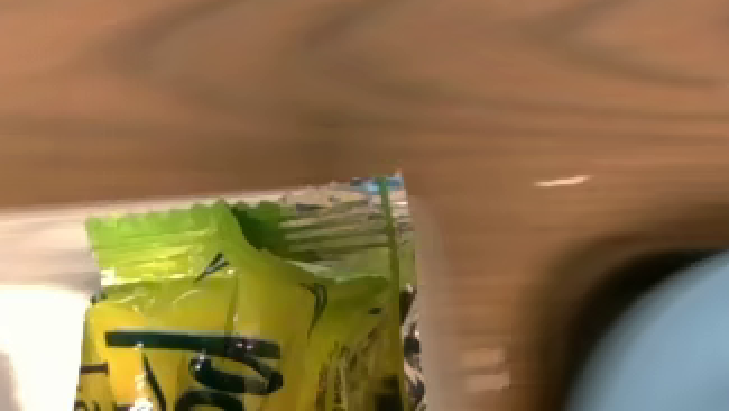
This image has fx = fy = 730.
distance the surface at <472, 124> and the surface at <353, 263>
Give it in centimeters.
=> around 22.5 cm
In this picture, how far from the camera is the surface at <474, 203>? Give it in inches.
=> around 12.3 in
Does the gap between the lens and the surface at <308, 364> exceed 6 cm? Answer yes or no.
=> yes
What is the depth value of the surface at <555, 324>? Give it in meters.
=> around 0.295 m
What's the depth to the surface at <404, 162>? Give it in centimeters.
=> around 31.9 cm
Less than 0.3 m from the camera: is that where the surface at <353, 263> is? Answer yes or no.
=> yes
